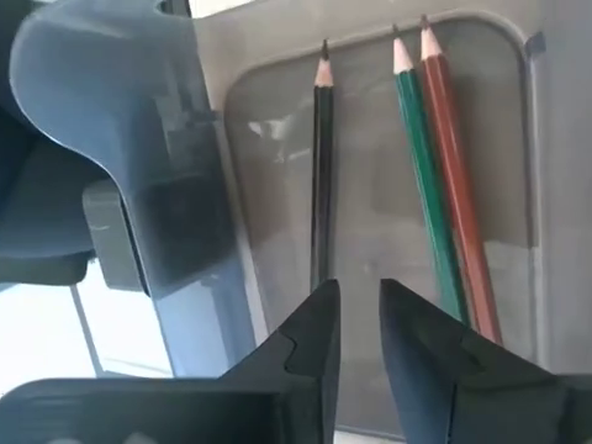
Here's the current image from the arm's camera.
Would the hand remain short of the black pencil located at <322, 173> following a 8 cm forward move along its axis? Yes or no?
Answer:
No
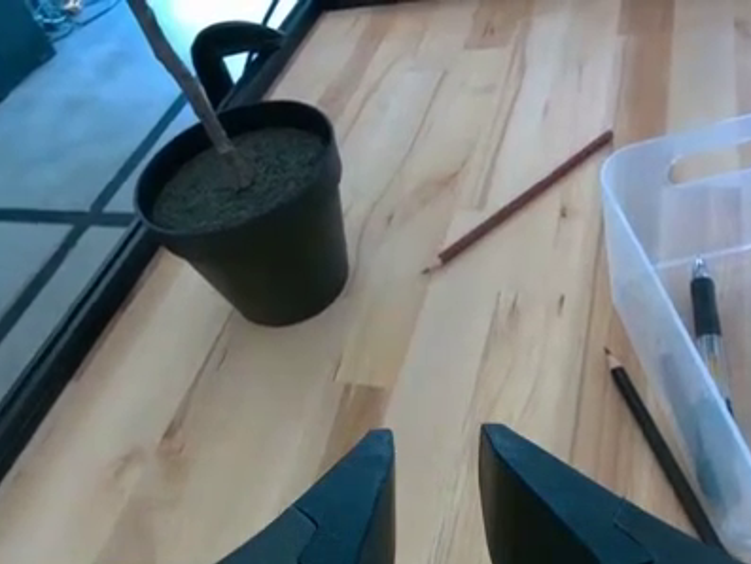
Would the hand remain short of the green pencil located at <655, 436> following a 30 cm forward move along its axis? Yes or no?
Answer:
No
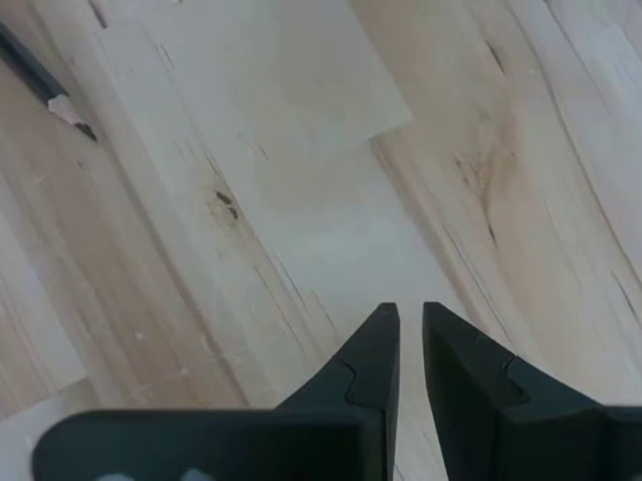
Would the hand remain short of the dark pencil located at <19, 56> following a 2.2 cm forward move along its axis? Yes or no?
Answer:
Yes
